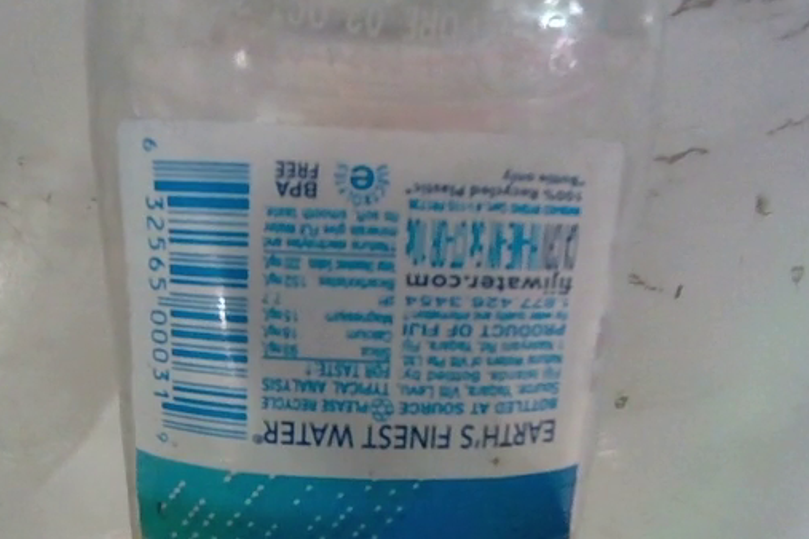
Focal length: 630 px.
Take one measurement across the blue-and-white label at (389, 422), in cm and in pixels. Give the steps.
Actual size: about 4.1 cm
Edge pixels: (131, 410), (582, 431)
Apparent size = sqrt((582 - 131)^2 + (431 - 410)^2) = 451 px
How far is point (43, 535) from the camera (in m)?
0.118
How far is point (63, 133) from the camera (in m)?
0.099
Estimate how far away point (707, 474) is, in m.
0.118
